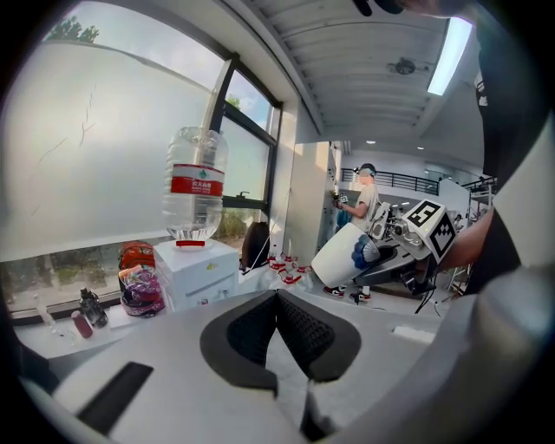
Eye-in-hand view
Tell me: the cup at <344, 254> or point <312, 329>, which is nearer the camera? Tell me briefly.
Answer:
Point <312, 329>, it seems.
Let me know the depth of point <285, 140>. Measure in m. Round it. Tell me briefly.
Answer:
Close to 1.5 meters.
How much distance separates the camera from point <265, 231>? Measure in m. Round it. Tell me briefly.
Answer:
Its depth is about 1.4 meters.
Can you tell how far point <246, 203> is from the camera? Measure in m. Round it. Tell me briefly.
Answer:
About 1.4 meters from the camera.
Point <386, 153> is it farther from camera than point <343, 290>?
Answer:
yes
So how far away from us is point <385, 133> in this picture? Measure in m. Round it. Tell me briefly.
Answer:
I'd estimate 1.8 meters.
